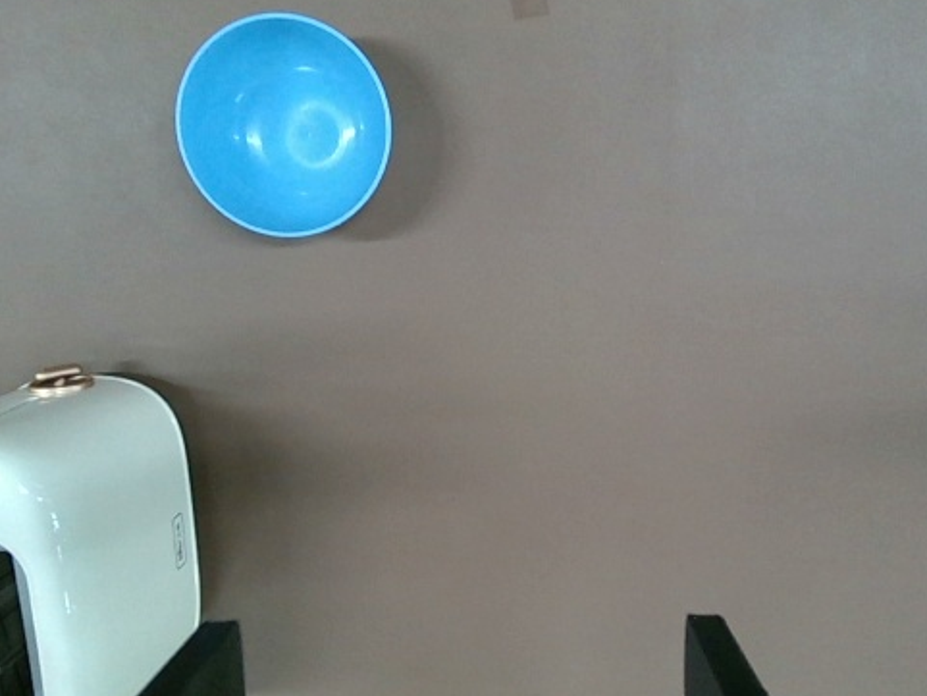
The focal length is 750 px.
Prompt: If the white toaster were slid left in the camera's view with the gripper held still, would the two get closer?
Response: No.

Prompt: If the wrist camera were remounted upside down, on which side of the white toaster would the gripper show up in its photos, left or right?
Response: Left.

